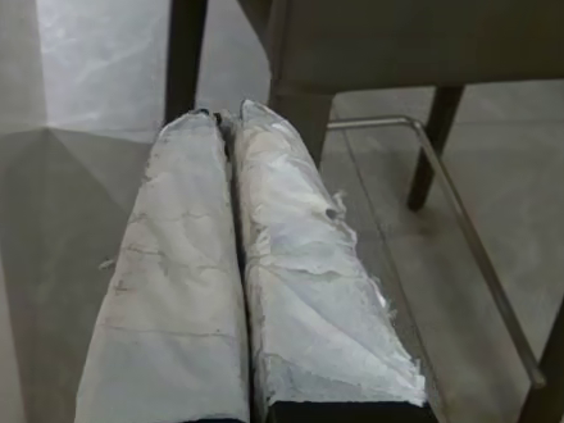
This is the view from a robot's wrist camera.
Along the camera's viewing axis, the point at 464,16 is 57 cm out.
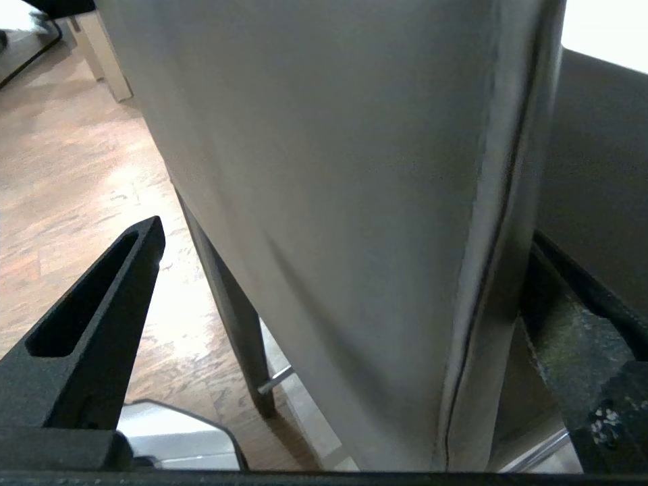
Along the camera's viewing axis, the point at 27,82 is 185 cm out.
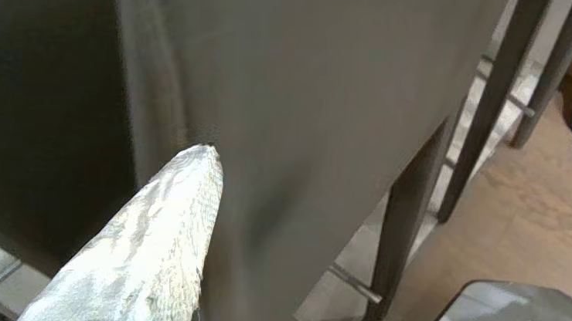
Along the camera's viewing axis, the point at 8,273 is 84 cm out.
